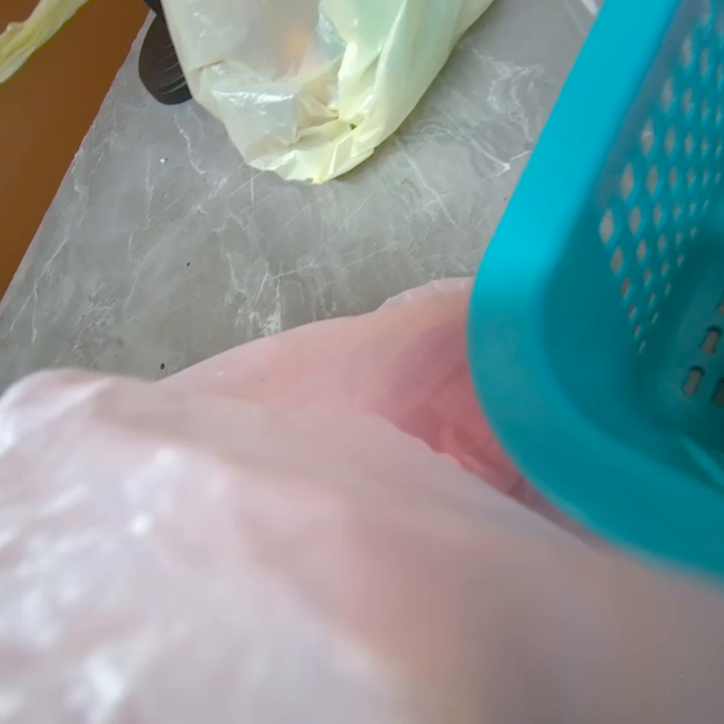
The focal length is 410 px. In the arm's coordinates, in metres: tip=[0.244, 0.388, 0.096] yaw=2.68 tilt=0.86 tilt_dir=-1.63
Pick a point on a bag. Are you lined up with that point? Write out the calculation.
Bag: at (312, 76)
Going straight down, the gripper lands at: (482, 549)
Error right in the picture ≈ -0.062 m
Error up in the picture ≈ 0.209 m
Picture right, in the arm's axes = (cos(yaw), sin(yaw)) = (cos(2.68), sin(2.68)) = (-0.895, 0.445)
Picture up, in the arm's axes = (-sin(yaw), cos(yaw)) = (-0.445, -0.895)
Move = error right · picture right + error up · picture up = -0.062 · (-0.895, 0.445) + 0.209 · (-0.445, -0.895) = (-0.038, -0.215) m
Goal = tip + move = (0.244, 0.388) + (-0.038, -0.215) = (0.206, 0.173) m
Length of the move = √((-0.038)² + (-0.215)²) = 0.218 m
Lined up (within 0.02 m)? 0.218 ≥ 0.02, so no
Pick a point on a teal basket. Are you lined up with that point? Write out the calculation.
Teal basket: at (634, 273)
Going straight down, the gripper lands at: (482, 549)
Error right in the picture ≈ 0.062 m
Error up in the picture ≈ 0.078 m
Picture right, in the arm's axes = (cos(yaw), sin(yaw)) = (cos(2.68), sin(2.68)) = (-0.895, 0.445)
Picture up, in the arm's axes = (-sin(yaw), cos(yaw)) = (-0.445, -0.895)
Move = error right · picture right + error up · picture up = 0.062 · (-0.895, 0.445) + 0.078 · (-0.445, -0.895) = (-0.090, -0.042) m
Goal = tip + move = (0.244, 0.388) + (-0.090, -0.042) = (0.154, 0.346) m
Length of the move = √((-0.090)² + (-0.042)²) = 0.099 m
Lined up (within 0.02 m)? 0.099 ≥ 0.02, so no
